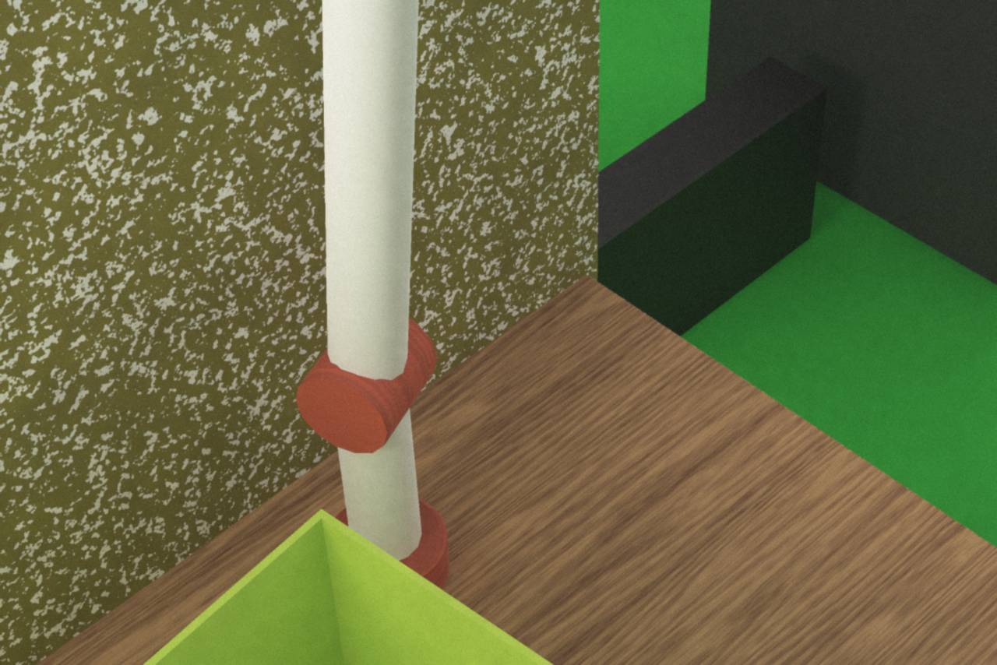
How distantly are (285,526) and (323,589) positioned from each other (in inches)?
7.29

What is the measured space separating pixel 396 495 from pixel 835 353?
1.34 m

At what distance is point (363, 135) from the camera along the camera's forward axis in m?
0.89

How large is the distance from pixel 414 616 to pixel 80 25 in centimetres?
34.3

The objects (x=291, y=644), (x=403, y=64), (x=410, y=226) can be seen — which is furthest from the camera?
(x=291, y=644)

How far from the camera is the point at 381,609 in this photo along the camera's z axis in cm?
100.5

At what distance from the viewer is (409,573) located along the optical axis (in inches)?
37.84

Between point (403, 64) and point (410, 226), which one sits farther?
point (410, 226)

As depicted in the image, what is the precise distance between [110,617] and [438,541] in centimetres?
20.8

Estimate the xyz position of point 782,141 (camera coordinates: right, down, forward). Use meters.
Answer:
(0.346, -0.233, 2.300)

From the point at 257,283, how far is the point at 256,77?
0.461ft

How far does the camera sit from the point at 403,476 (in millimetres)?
1091

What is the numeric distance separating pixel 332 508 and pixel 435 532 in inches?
3.61

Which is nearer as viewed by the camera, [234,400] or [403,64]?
[403,64]

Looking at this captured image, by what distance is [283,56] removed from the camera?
1.02 metres

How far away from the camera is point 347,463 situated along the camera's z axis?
1.08m

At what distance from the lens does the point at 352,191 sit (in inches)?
36.18

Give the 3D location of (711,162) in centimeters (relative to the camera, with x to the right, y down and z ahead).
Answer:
(25.0, -20.0, 221.4)

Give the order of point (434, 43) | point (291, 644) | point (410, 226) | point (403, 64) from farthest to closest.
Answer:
point (434, 43) > point (291, 644) > point (410, 226) > point (403, 64)

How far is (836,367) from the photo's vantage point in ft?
7.64

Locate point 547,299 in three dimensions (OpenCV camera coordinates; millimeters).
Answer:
(35, -24, 1339)

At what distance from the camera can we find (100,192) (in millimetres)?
973

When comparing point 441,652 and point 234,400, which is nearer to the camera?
point 441,652
